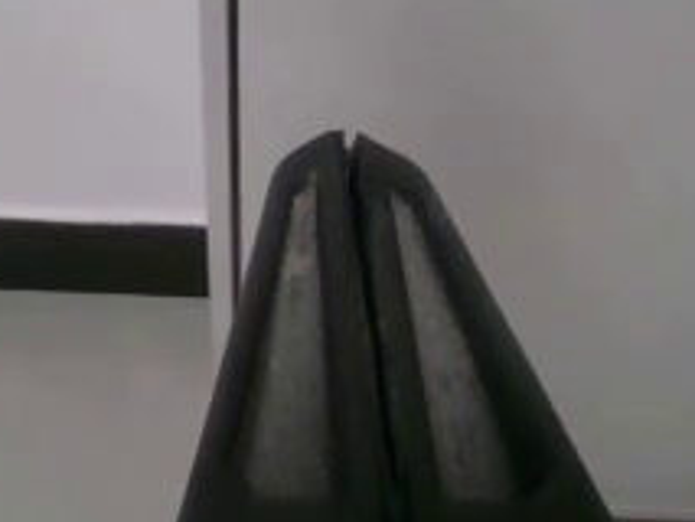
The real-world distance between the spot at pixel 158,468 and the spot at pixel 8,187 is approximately 226mm.
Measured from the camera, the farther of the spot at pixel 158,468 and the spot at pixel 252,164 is the spot at pixel 158,468.
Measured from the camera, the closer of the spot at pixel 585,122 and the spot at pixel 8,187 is the spot at pixel 585,122.
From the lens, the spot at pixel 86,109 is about 700mm away.
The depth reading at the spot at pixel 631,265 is 427mm.
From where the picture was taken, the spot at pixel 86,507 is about 697mm away.
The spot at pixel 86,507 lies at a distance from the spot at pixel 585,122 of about 463mm.
